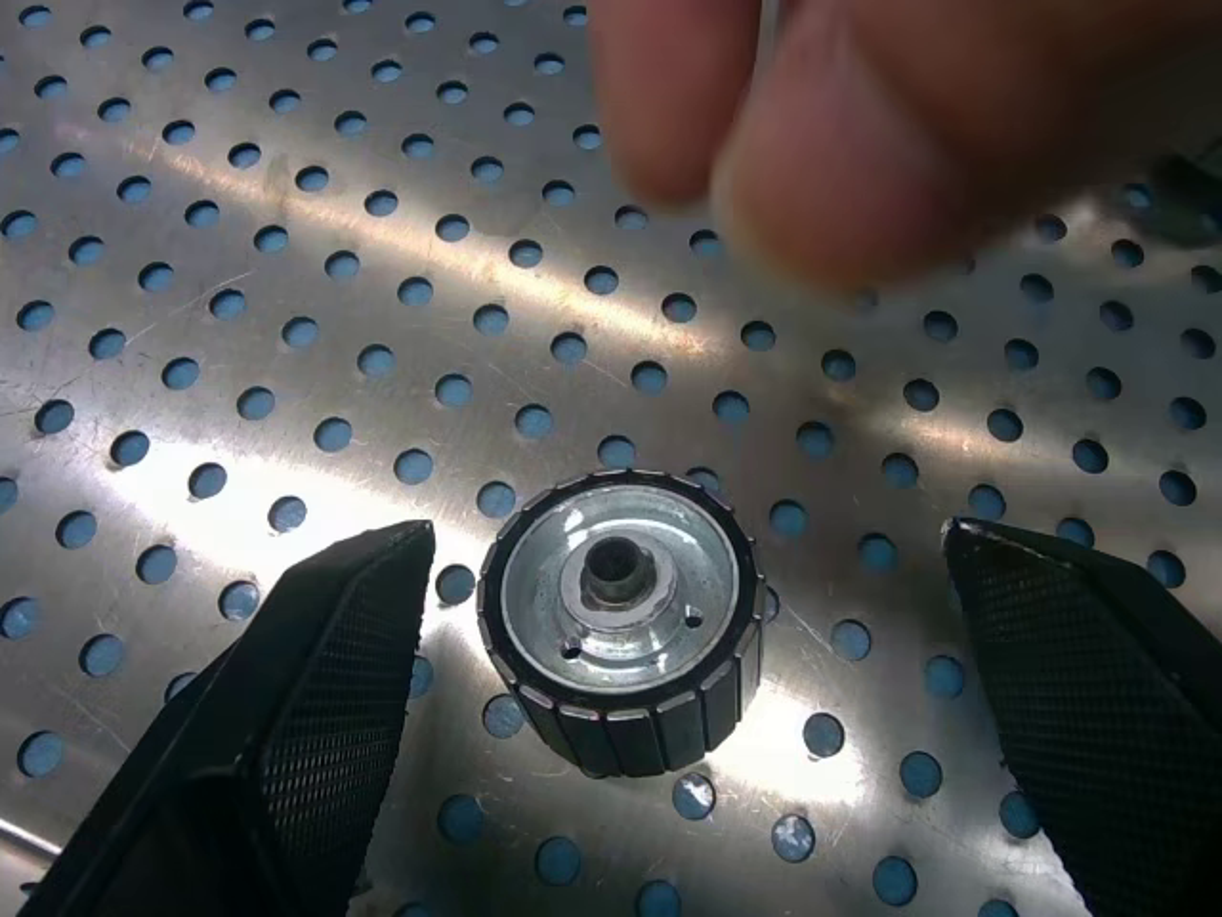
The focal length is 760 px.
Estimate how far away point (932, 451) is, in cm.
12.8
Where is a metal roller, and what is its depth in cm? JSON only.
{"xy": [621, 648], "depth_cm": 9.2}
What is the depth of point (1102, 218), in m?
0.149
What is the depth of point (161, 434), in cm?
13.5
